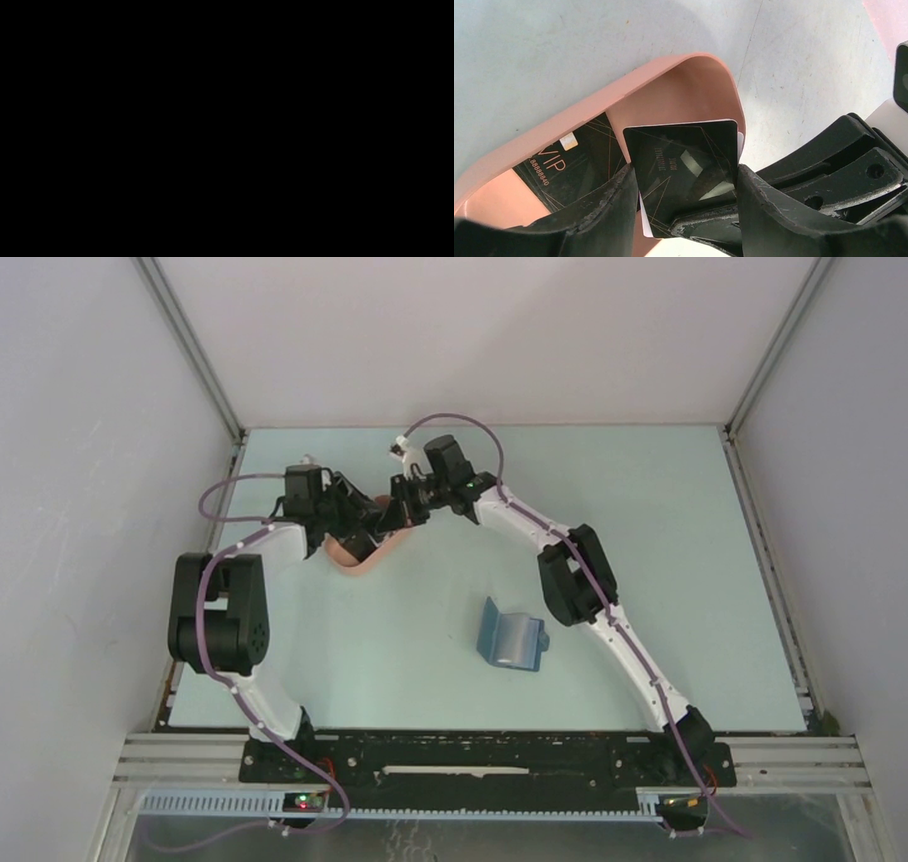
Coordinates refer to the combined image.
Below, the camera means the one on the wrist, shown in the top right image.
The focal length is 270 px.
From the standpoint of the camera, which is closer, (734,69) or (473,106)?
(473,106)

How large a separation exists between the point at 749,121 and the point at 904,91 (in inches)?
5.97

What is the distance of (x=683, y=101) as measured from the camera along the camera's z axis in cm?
21.9

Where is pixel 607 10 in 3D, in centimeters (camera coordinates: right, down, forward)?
(-4.7, -7.5, 17.4)

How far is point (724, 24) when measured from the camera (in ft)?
0.78

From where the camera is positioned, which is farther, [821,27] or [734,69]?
[821,27]

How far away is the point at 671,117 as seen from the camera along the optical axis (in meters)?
0.21

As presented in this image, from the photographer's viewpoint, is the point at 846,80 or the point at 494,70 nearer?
the point at 494,70

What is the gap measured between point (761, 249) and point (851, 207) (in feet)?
0.25

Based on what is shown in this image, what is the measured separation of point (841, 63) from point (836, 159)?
32.4cm

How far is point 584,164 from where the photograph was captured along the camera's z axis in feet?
0.56

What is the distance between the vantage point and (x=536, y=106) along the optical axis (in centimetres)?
15.8

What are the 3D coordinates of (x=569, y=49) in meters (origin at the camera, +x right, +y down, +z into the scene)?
(-0.067, -0.048, 0.164)

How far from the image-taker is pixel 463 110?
0.14 metres

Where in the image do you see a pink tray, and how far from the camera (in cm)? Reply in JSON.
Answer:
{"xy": [700, 65], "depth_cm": 19.2}

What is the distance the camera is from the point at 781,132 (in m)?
0.33

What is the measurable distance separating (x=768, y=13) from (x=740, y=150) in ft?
0.65

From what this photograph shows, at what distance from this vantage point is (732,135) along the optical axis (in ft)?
0.42
